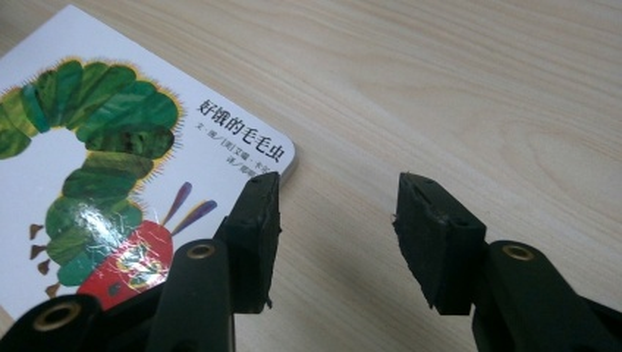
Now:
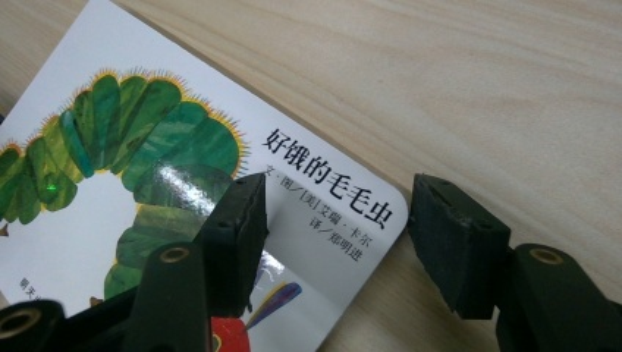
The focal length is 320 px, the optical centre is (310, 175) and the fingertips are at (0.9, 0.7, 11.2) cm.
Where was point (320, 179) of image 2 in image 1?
[236, 131]
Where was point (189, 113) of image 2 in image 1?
[141, 88]
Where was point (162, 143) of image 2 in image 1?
[115, 107]
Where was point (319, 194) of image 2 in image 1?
[234, 141]
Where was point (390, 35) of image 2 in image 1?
[339, 46]
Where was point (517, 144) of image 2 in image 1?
[429, 115]
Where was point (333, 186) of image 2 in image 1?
[245, 136]
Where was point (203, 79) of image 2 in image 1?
[155, 67]
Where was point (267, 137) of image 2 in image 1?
[200, 104]
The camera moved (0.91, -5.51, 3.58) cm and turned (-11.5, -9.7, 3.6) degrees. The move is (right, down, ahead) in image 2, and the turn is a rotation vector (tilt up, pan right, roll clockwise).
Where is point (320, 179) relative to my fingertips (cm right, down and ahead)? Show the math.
Same point in image 1: (236, 131)
Lens distortion: small
Without the rotation = (236, 131) rotated by (11.5, 9.7, -3.6) degrees = (285, 68)
Parallax in y = 68 − 179 = -111 px
Pixels from centre = 68 − 175 = -107 px
Depth = (focal length × move down − pixels from centre × move ahead) ÷ parallax = (320 × (-5.51) − (-107) × 3.58) ÷ (-111) = (-1763.2 − (-383.06)) ÷ (-111) = -1380.14 ÷ (-111) = 12.4 cm
Right of the camera = (x − centre x) × depth ÷ focal length = (320 − 310) × 12.4 ÷ 320 = 0.4 cm
Down from the camera = (y − centre y) × depth ÷ focal length = (179 − 175) × 12.4 ÷ 320 = 0.2 cm
Offset = (right, down, depth) − fingertips = (0.4, 0.2, 12.4) − (0.9, 0.7, 11.2) = (-0.5, -0.5, 1.2) cm
Would closing now pinch that exact spot? maybe
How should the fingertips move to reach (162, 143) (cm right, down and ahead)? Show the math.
Same point in image 1: (115, 107)
Lens distortion: small
Without the rotation = (115, 107) rotated by (11.5, 9.7, -3.6) degrees = (169, 56)
Parallax in y = 56 − 143 = -87 px
Pixels from centre = 56 − 175 = -119 px
Depth = (focal length × move down − pixels from centre × move ahead) ÷ parallax = (320 × (-5.51) − (-119) × 3.58) ÷ (-87) = (-1763.2 − (-426.02)) ÷ (-87) = -1337.18 ÷ (-87) = 15.4 cm
Right of the camera = (x − centre x) × depth ÷ focal length = (162 − 310) × 15.4 ÷ 320 = -7.1 cm
Down from the camera = (y − centre y) × depth ÷ focal length = (143 − 175) × 15.4 ÷ 320 = -1.5 cm
Offset = (right, down, depth) − fingertips = (-7.1, -1.5, 15.4) − (0.9, 0.7, 11.2) = (-8.0, -2.2, 4.2) cm
Would closing now pinch that exact spot? no
